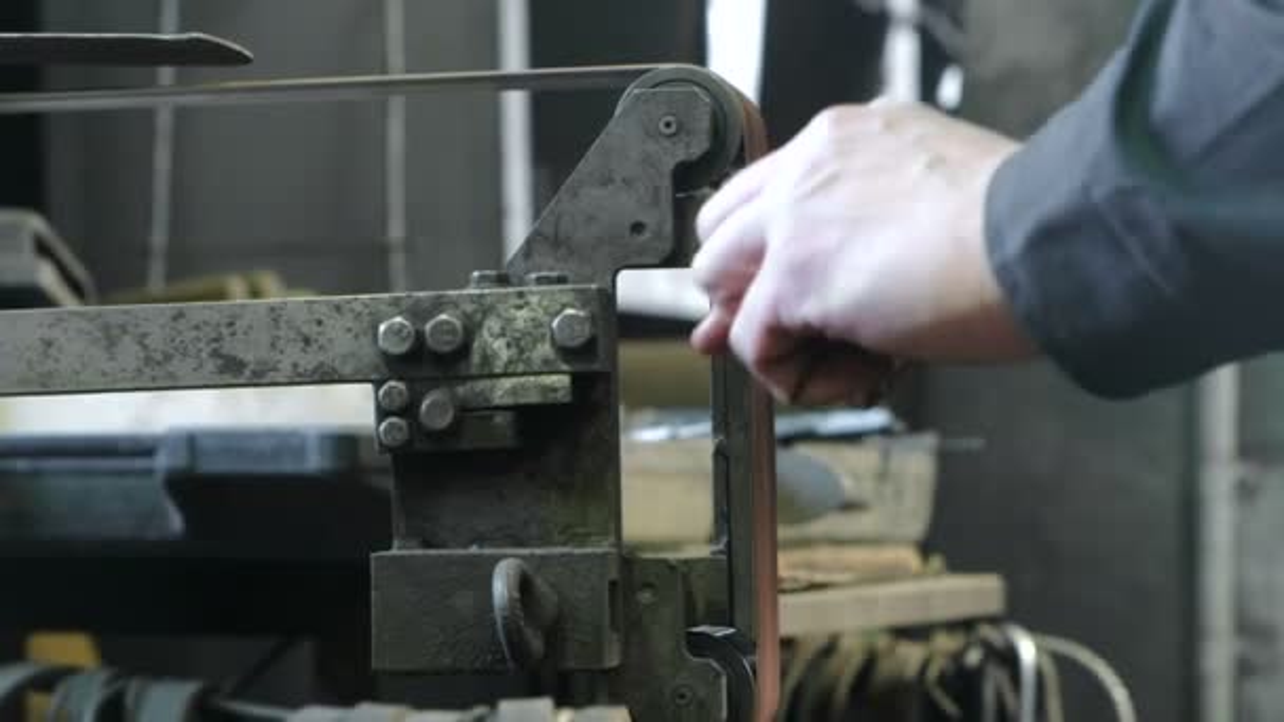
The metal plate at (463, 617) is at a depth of 93.1 centimetres.
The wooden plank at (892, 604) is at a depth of 154.2 centimetres.
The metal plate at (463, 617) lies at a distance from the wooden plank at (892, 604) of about 65.1 centimetres.
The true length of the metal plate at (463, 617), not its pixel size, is 8.9 centimetres.
